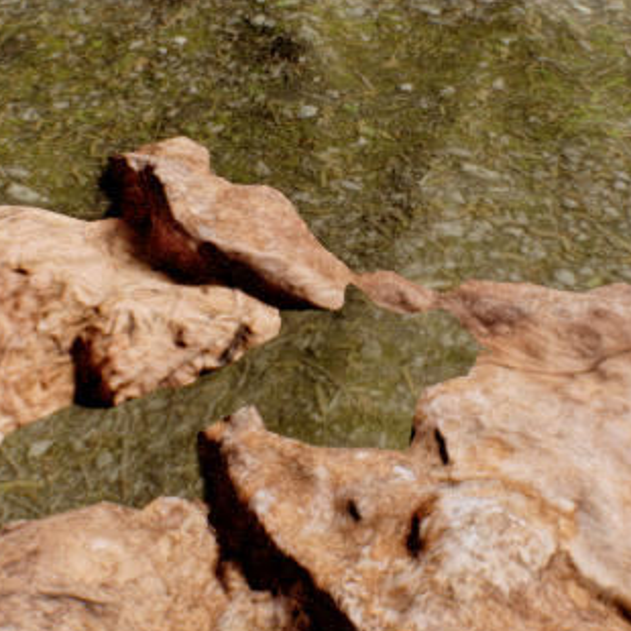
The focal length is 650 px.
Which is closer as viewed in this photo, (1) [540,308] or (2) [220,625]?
(2) [220,625]

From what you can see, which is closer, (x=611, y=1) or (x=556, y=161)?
(x=556, y=161)

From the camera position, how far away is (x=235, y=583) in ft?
64.5

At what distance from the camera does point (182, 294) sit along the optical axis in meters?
29.2

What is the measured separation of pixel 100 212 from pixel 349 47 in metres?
19.9

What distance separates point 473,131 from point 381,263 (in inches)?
457

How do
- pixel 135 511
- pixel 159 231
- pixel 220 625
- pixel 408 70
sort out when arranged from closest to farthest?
1. pixel 220 625
2. pixel 135 511
3. pixel 159 231
4. pixel 408 70

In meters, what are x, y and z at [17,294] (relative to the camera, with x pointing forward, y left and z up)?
(29.01, 12.20, 1.16)

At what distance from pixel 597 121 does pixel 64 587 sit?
32443 millimetres

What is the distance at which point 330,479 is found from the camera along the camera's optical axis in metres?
21.1

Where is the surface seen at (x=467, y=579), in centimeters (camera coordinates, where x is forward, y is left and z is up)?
(1648, -370, -612)

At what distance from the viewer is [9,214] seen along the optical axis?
112 ft

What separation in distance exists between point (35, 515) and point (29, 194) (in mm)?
19642

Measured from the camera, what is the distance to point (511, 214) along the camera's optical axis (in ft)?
99.2

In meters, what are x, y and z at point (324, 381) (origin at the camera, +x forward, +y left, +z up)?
(24.96, -0.45, -2.27)

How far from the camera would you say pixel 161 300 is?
2853 cm

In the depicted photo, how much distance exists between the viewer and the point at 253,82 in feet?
137

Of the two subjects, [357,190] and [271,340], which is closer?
[271,340]

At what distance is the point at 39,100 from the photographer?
1700 inches

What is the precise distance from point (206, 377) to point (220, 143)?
1679cm

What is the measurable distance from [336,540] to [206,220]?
17154 millimetres

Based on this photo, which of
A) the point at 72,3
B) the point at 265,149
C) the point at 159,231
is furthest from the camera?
the point at 72,3

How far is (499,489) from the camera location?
63.9 feet
